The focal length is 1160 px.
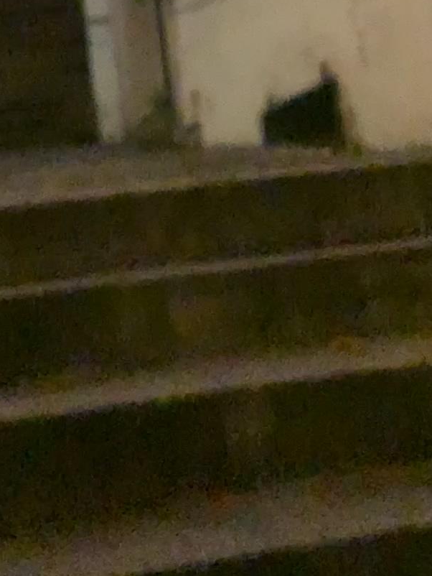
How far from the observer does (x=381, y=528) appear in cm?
161

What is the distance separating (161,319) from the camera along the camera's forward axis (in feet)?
6.87

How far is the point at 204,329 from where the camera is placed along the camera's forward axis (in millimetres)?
2069

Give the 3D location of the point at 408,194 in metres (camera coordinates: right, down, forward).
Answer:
(0.41, -0.20, 2.49)

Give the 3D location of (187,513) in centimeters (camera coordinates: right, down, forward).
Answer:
(-4, 33, 177)

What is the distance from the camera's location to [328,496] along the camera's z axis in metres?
1.74

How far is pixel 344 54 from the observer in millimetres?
3621

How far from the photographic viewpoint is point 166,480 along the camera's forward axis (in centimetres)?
179

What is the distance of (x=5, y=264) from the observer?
88.7 inches

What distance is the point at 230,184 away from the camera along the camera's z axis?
2.50m

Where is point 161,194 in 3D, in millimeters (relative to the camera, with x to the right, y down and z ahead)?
(-118, -199, 2495)

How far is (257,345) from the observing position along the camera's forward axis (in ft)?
6.66
